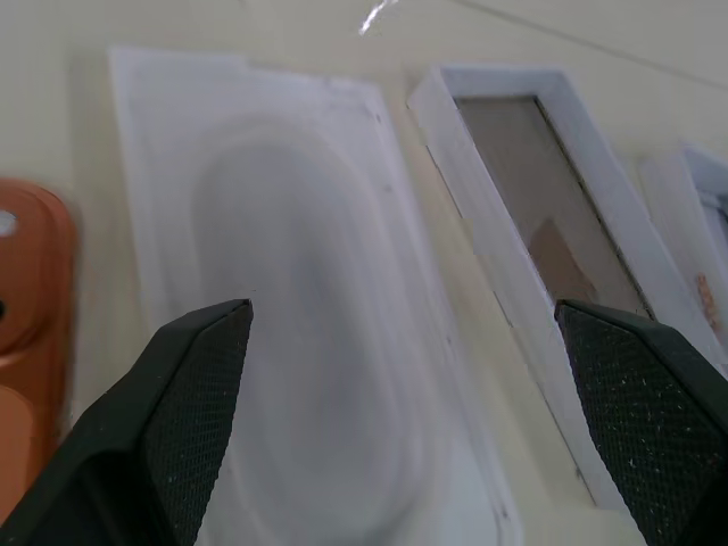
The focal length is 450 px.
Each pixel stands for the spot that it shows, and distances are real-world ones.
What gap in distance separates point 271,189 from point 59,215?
6.4 centimetres

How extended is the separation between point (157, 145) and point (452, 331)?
0.121 metres

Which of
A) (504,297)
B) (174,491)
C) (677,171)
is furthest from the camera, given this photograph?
(677,171)

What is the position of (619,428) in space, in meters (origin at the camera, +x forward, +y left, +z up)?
(0.077, -0.044, -0.027)

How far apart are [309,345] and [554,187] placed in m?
0.167

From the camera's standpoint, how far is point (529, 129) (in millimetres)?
245

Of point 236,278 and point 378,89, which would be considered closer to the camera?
point 236,278

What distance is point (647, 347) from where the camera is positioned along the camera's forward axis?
0.235 ft

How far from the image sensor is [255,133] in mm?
161

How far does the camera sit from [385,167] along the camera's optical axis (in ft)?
0.608

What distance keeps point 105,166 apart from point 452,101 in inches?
5.43

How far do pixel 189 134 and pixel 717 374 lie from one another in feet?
0.493

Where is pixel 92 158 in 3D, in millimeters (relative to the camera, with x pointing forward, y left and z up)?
(130, 80, 34)

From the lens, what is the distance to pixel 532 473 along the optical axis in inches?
6.44

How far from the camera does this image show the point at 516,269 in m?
0.187

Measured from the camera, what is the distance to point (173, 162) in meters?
0.141

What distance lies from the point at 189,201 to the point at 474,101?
0.161 meters

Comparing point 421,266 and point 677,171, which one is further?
point 677,171

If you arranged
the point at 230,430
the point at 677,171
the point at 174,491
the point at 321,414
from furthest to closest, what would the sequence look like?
1. the point at 677,171
2. the point at 321,414
3. the point at 230,430
4. the point at 174,491

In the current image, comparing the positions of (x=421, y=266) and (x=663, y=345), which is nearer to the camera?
(x=663, y=345)

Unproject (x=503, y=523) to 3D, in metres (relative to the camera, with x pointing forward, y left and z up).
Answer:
(0.150, -0.047, -0.085)

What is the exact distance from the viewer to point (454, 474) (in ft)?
0.490

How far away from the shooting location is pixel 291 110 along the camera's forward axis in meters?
0.173
